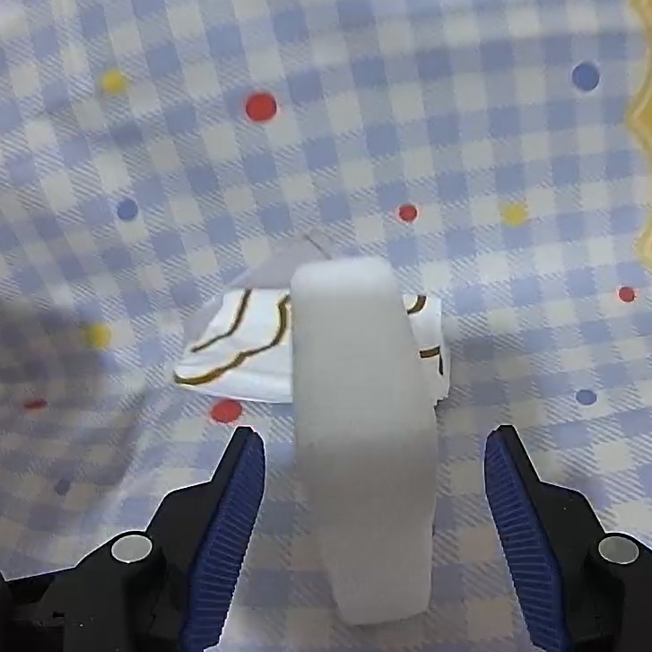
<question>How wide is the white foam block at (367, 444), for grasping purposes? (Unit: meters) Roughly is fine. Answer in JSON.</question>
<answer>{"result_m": 0.03}</answer>
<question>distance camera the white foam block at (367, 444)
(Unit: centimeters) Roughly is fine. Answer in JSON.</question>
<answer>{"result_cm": 11}</answer>
